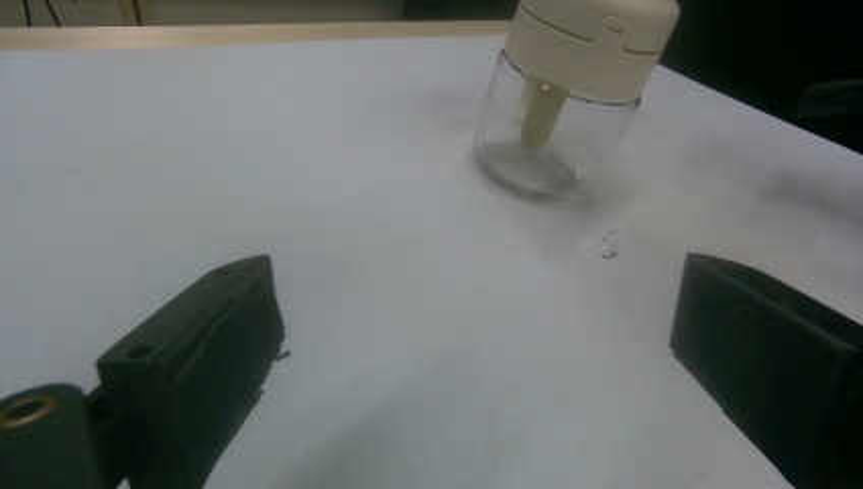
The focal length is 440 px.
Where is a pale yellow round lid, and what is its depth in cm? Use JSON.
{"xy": [585, 45], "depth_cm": 20.6}
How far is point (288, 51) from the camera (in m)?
0.35
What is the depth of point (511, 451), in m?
0.15
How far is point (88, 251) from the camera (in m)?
0.17
